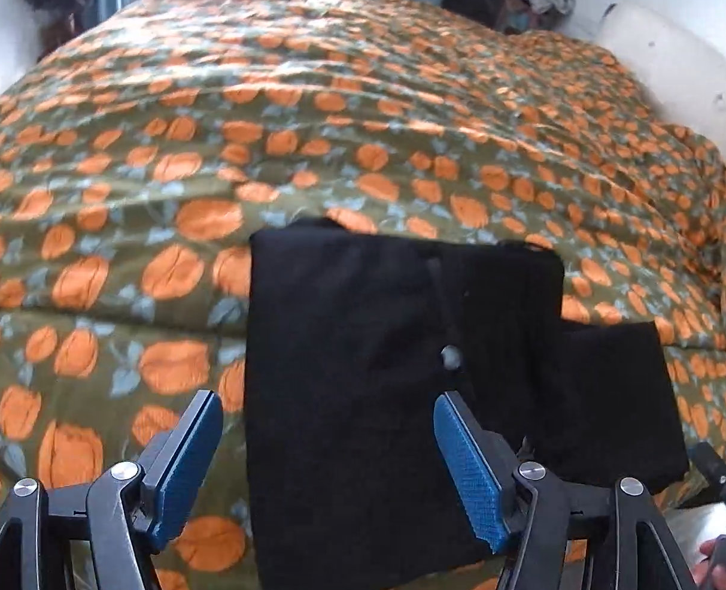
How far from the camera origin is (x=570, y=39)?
1.10m

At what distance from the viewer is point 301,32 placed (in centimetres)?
62.6

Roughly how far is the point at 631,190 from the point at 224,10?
1.03 meters

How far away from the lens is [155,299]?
0.23 metres

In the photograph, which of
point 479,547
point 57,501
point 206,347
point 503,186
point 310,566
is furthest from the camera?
point 503,186

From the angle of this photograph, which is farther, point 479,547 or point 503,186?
point 503,186

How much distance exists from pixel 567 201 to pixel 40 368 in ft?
2.04

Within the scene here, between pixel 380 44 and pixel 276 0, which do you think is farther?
pixel 276 0

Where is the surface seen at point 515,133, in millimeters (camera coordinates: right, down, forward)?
(272, -280, 567)

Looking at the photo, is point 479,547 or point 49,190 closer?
point 479,547

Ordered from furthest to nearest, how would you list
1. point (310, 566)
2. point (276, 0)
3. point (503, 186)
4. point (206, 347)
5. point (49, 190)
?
1. point (276, 0)
2. point (503, 186)
3. point (49, 190)
4. point (206, 347)
5. point (310, 566)

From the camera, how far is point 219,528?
0.16m

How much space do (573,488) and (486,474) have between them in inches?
0.97

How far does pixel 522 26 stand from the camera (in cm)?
168.9

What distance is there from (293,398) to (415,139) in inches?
13.96

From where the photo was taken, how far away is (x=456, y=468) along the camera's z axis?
0.318 feet

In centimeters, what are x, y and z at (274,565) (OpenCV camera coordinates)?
(-4.2, 13.7, 14.7)

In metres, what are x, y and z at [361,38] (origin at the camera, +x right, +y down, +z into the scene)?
(0.011, -0.574, 0.683)

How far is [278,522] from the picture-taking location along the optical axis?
158 millimetres

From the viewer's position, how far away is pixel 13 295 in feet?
0.62

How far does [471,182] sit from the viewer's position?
1.414 ft

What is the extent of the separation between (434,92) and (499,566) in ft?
2.15

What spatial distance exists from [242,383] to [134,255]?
134mm
